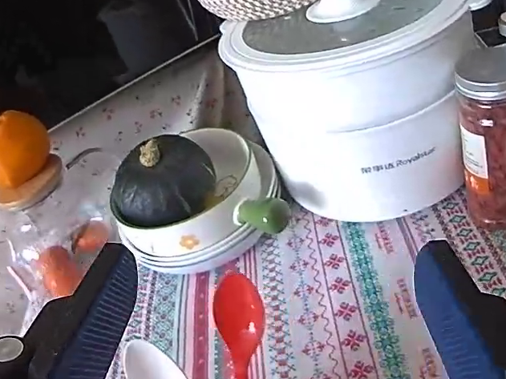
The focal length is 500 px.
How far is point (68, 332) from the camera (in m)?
0.081
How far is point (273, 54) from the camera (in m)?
0.381
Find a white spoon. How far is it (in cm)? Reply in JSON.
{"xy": [156, 377], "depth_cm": 22.4}
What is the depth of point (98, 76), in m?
0.572
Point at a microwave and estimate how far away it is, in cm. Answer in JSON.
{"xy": [54, 1], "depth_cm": 51.3}
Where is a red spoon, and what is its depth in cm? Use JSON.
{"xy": [236, 301], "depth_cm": 22.1}
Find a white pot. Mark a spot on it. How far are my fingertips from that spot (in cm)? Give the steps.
Where the fingertips would meet: at (282, 258), depth ≈ 12.9 cm
White pot: at (348, 81), depth ≈ 34.7 cm
Forward = object depth − fingertip depth = 34.7 − 12.9 = 21.8 cm
Right of the fingertips ≈ 4.8 cm
Down from the fingertips ≈ -6.5 cm
Straight-line distance = √(forward² + right² + down²) = √(21.8² + 4.8² + (-6.5)²) = 23.2 cm
